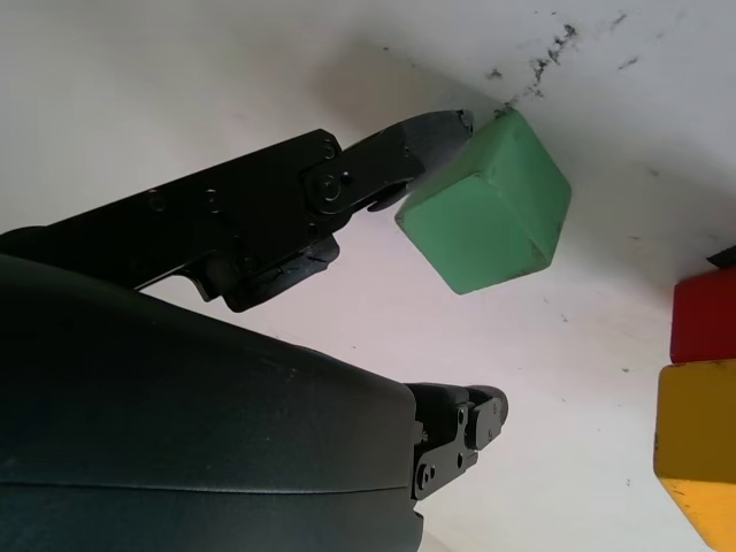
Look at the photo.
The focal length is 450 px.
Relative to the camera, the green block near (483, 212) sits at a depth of 166 millimetres.
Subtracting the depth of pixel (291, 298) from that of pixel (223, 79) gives -127 millimetres.
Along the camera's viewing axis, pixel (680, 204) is 179 millimetres out.
